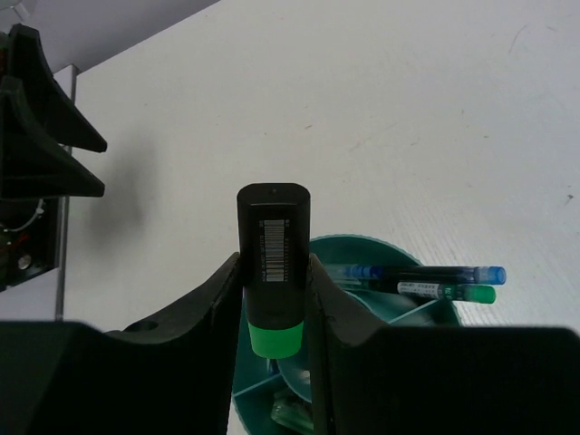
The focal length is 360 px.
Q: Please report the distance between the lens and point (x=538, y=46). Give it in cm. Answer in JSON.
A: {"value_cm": 36.3}
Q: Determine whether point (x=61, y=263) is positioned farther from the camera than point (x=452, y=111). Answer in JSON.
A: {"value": true}
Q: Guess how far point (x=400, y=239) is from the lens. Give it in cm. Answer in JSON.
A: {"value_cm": 32.9}
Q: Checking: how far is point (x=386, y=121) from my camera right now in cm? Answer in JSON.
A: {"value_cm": 38.4}
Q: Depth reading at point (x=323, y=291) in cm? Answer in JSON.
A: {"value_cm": 10.3}
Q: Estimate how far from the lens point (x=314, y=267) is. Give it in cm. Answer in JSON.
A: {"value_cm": 12.8}
